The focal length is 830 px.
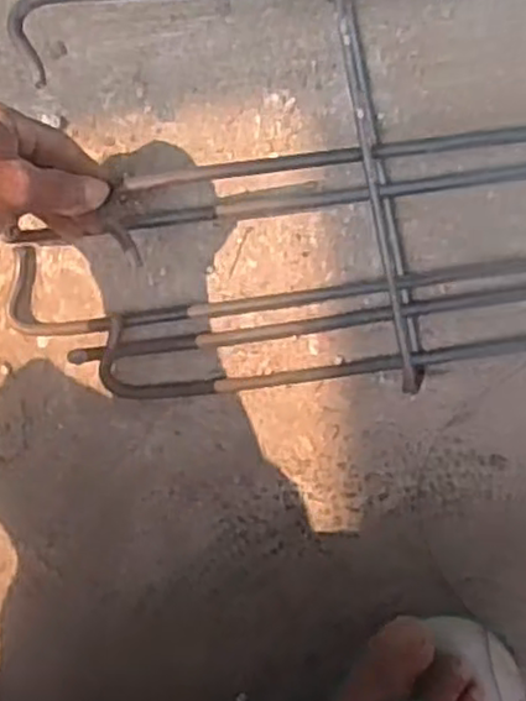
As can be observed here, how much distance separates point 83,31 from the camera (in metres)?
0.518

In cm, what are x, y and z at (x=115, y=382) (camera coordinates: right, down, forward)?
(-9.7, 2.1, 53.9)

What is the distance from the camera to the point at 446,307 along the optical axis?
0.551 metres

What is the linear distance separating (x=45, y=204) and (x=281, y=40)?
20.7cm

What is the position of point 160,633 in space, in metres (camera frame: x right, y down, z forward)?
(-0.069, 0.186, 0.550)

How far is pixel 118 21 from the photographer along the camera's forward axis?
518mm

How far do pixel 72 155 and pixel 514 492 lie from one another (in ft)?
1.132

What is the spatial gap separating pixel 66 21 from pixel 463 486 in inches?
15.40

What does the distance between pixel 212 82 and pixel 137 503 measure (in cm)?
27.9

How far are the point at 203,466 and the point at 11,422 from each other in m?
0.130

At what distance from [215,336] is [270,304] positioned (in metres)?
0.042

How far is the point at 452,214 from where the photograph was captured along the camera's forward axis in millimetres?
547

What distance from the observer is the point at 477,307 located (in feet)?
1.809

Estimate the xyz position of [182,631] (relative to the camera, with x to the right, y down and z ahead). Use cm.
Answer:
(-5.4, 18.4, 55.1)

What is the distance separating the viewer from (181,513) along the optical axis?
0.550 metres

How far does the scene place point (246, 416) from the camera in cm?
55.0

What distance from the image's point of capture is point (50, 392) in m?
0.539

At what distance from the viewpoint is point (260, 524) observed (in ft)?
1.810
